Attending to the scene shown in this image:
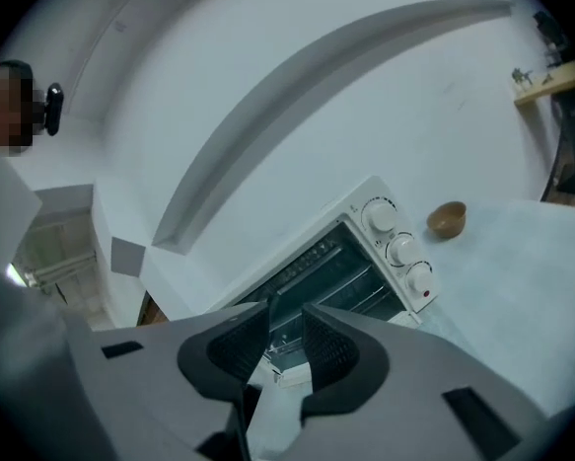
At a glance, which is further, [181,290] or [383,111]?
[181,290]

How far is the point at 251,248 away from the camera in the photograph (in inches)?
26.91

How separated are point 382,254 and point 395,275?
45 mm

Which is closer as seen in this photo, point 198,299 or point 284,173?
point 284,173

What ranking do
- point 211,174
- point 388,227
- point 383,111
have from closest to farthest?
point 388,227, point 383,111, point 211,174

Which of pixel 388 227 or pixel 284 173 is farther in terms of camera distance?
pixel 284 173

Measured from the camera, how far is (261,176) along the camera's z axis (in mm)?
598

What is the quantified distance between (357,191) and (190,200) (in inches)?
30.67

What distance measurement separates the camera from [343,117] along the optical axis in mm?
466

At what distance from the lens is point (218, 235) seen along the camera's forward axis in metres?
0.718

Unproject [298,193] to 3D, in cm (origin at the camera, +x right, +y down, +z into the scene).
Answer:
(4.3, -14.4, 57.6)

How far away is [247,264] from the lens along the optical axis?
0.710 meters

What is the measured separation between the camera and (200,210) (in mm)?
716

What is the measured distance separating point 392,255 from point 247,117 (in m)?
0.638

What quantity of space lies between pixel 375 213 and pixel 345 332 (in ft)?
0.529

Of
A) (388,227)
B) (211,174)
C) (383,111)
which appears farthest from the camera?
(211,174)

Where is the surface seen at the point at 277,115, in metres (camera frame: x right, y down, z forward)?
(-0.042, -0.477, 0.523)

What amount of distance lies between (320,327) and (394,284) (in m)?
0.194

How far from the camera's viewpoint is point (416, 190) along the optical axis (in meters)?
0.449

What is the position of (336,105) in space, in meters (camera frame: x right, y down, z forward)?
(0.190, -0.487, 0.459)

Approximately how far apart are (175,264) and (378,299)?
962 mm

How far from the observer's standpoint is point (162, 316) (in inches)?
40.99

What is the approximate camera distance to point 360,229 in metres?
0.193
